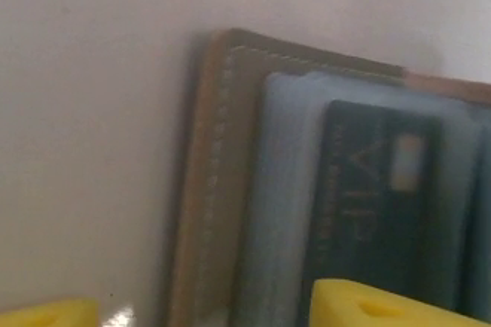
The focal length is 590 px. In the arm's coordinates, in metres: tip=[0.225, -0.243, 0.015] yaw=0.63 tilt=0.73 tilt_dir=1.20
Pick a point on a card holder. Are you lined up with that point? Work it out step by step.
Card holder: pixel (226, 225)
Going straight down, the gripper lands at: (201, 308)
Offset right in the picture ~ 0.005 m
Offset up in the picture ~ 0.012 m
Picture right, in the arm's axes = (cos(yaw), sin(yaw)) = (cos(0.63), sin(0.63)) = (0.808, 0.589)
Picture up, in the arm's axes = (-sin(yaw), cos(yaw)) = (-0.589, 0.808)
Move = offset right * picture right + offset up * picture up = 0.005 * (0.808, 0.589) + 0.012 * (-0.589, 0.808) = (-0.003, 0.013) m
New position = tip + move = (0.225, -0.243) + (-0.003, 0.013) = (0.222, -0.230) m
Distance to move = sqrt((-0.003)**2 + 0.013**2) = 0.013 m
Lined up (within 0.02 m)? 0.013 < 0.02, so yes
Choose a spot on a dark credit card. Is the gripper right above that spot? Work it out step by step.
Dark credit card: pixel (375, 213)
Going straight down, the gripper lands at: (201, 308)
Offset right in the picture ~ 0.031 m
Offset up in the picture ~ 0.012 m
Picture right, in the arm's axes = (cos(yaw), sin(yaw)) = (cos(0.63), sin(0.63)) = (0.808, 0.589)
Picture up, in the arm's axes = (-sin(yaw), cos(yaw)) = (-0.589, 0.808)
Move = offset right * picture right + offset up * picture up = 0.031 * (0.808, 0.589) + 0.012 * (-0.589, 0.808) = (0.018, 0.028) m
New position = tip + move = (0.225, -0.243) + (0.018, 0.028) = (0.243, -0.215) m
Distance to move = sqrt(0.018**2 + 0.028**2) = 0.033 m
Lined up (within 0.02 m)? 0.033 >= 0.02, so no
